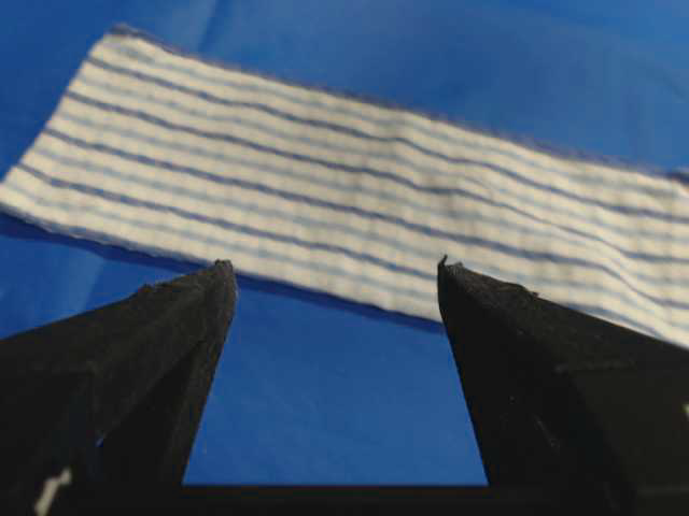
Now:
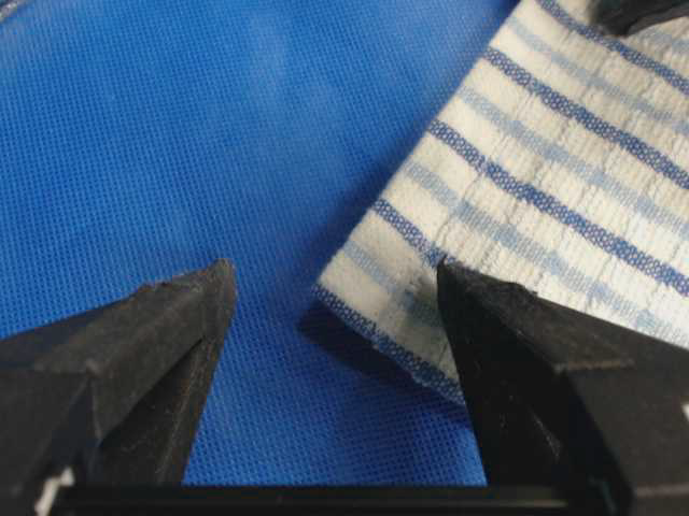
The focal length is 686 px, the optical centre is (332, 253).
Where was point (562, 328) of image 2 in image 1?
on the gripper
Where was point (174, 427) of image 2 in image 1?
on the gripper
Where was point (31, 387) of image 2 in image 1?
on the gripper
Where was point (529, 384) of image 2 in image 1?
on the gripper
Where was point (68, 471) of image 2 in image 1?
on the gripper
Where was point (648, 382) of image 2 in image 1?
on the gripper
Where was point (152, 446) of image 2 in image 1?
on the gripper
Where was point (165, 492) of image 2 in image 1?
on the gripper
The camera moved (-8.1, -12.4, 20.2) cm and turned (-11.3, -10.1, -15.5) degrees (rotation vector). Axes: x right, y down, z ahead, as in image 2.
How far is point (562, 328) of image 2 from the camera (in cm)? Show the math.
Same point in image 1: it moves with the camera, so can't triangulate
Depth by eye ≈ 11.1 cm
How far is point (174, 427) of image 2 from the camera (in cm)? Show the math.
Same point in image 1: it moves with the camera, so can't triangulate
Depth by eye ≈ 13.0 cm
